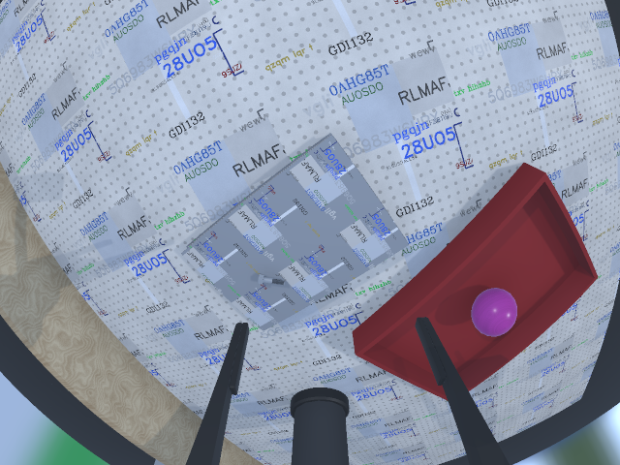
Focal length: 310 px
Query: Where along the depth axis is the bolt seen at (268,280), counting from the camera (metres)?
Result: From the viewpoint of this photo, the bolt seen at (268,280) is 0.301 metres away.
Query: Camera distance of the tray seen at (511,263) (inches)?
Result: The tray seen at (511,263) is at a depth of 12.3 inches.
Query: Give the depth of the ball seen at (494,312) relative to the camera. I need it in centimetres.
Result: Looking through the camera, the ball seen at (494,312) is about 28.7 centimetres away.
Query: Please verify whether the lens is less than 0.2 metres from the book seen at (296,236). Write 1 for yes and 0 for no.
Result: 0
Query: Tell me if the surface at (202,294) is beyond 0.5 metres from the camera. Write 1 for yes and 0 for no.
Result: 0
